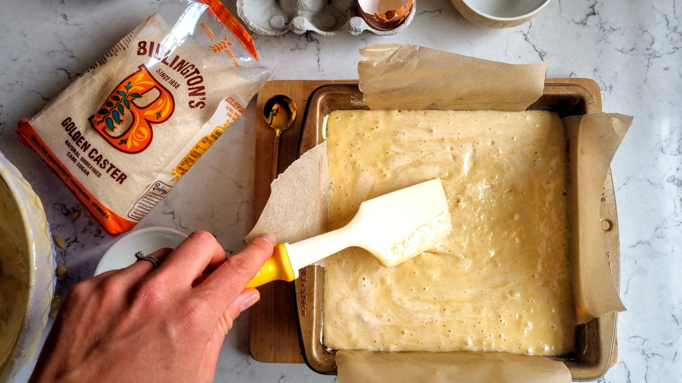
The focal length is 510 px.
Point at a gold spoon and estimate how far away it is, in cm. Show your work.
Location: (279, 121)
Edges: (273, 178), (281, 94)
Size in the image = sqrt((281 - 273)^2 + (178 - 94)^2) = 84 px
Physical size ≈ 7.1 cm
Depth = focal length * physical size / size in the image = 510 * 7.1 / 84 = 43.1 cm
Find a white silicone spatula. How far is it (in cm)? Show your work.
Location: (371, 232)
Edges: (248, 285), (446, 206)
Size in the image = sqrt((446 - 248)^2 + (285 - 206)^2) = 213 px
Physical size ≈ 16.2 cm
Depth = focal length * physical size / size in the image = 510 * 16.2 / 213 = 38.8 cm
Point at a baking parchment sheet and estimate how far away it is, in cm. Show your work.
Location: (461, 92)
Edges: (369, 46), (568, 379)
Size in the image = sqrt((568 - 369)^2 + (379 - 46)^2) = 388 px
Physical size ≈ 29.5 cm
Depth = focal length * physical size / size in the image = 510 * 29.5 / 388 = 38.8 cm
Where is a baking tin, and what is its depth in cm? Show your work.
Location: (313, 276)
Edges: (296, 157), (618, 271)
Size in the image = sqrt((618 - 296)^2 + (271 - 157)^2) = 342 px
Physical size ≈ 26.0 cm
Depth = focal length * physical size / size in the image = 510 * 26.0 / 342 = 38.8 cm
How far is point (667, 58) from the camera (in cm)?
45.0
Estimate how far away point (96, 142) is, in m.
0.38
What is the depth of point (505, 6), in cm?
44.4
